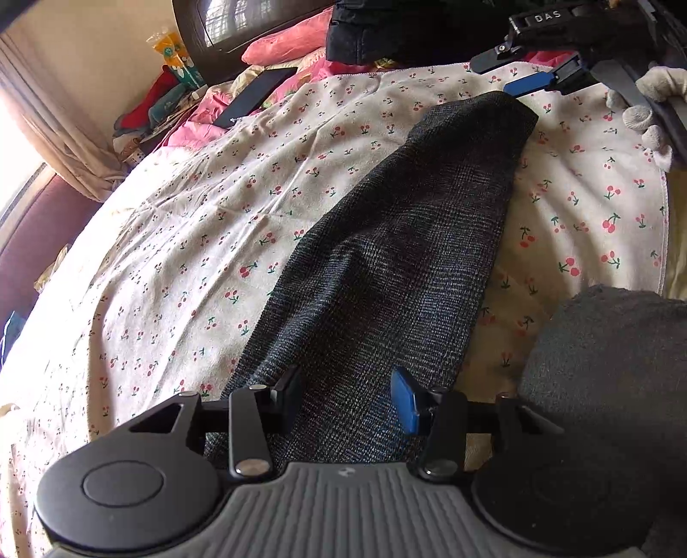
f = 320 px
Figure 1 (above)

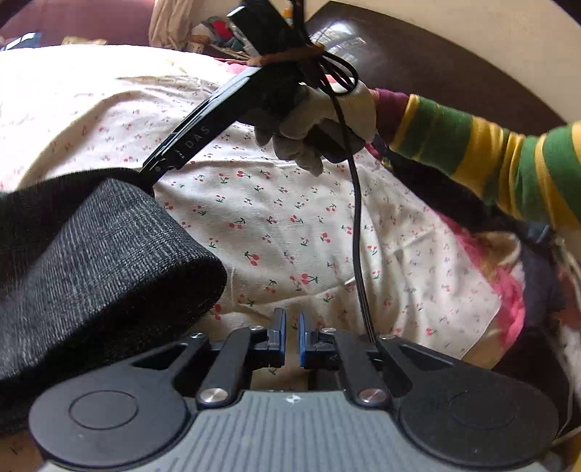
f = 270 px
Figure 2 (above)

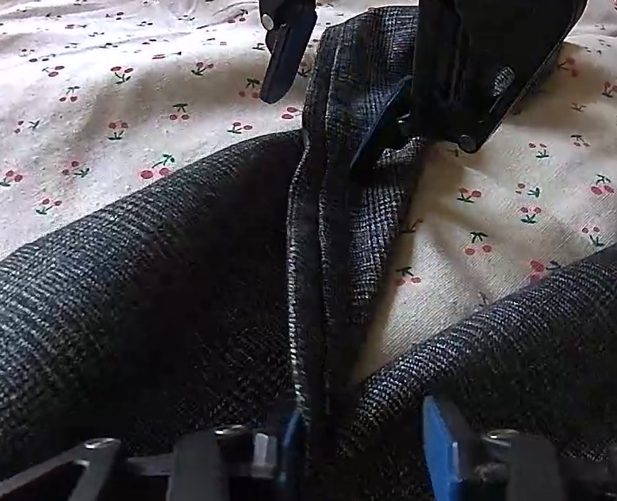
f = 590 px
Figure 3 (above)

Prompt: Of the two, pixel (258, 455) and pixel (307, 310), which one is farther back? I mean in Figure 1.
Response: pixel (307, 310)

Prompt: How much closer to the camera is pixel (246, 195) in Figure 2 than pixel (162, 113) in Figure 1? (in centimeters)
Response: 91.5 cm

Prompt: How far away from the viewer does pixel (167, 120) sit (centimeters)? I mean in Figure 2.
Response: 34.3 cm

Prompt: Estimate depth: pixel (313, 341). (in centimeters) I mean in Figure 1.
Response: 17.8 cm

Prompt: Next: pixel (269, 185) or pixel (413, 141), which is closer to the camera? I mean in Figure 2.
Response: pixel (413, 141)

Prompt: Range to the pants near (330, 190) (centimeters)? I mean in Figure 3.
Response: 23.7 cm

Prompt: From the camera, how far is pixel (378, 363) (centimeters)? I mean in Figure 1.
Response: 16.7 cm

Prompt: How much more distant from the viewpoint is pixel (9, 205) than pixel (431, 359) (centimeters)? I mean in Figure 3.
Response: 7.4 cm

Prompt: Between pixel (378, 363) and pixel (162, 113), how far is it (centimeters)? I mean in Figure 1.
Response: 171.5 cm

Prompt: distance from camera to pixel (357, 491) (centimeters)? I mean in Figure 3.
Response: 14.5 cm

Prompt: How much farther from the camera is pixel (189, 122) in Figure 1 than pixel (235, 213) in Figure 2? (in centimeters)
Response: 48.6 cm

